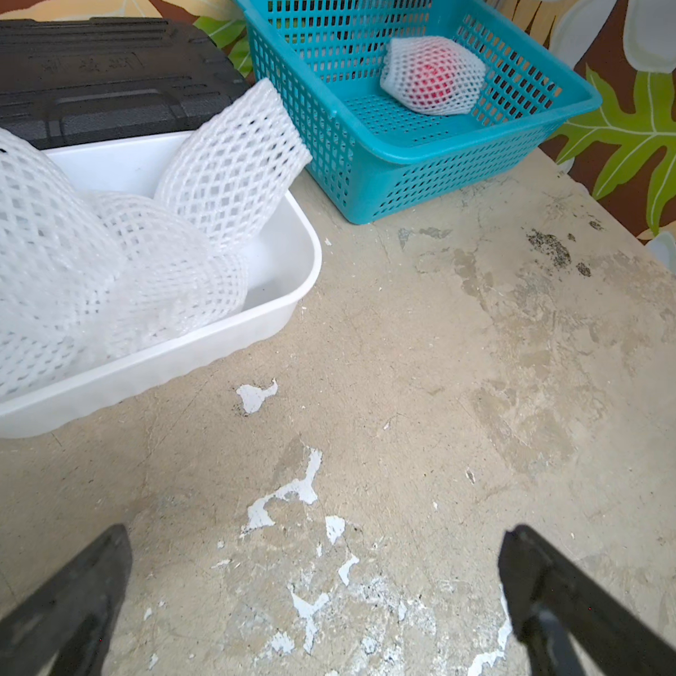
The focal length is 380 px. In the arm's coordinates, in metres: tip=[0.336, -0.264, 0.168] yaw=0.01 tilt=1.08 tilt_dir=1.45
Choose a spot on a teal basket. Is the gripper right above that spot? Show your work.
Teal basket: pixel (395, 158)
Going straight down, the gripper lands at: (257, 582)
Gap right in the picture ≈ 0.073 m
Gap up in the picture ≈ 0.251 m
Picture right, in the arm's axes = (cos(yaw), sin(yaw)) = (cos(0.01), sin(0.01)) = (1.000, 0.010)
Picture up, in the arm's axes = (-sin(yaw), cos(yaw)) = (-0.010, 1.000)
Move = gap right * picture right + gap up * picture up = 0.073 * (1.000, 0.010) + 0.251 * (-0.010, 1.000) = (0.070, 0.252) m
Goal = tip + move = (0.336, -0.264) + (0.070, 0.252) = (0.406, -0.012) m
Length of the move = sqrt(0.070^2 + 0.252^2) = 0.262 m
Lined up (within 0.02 m)? 0.262 >= 0.02, so no
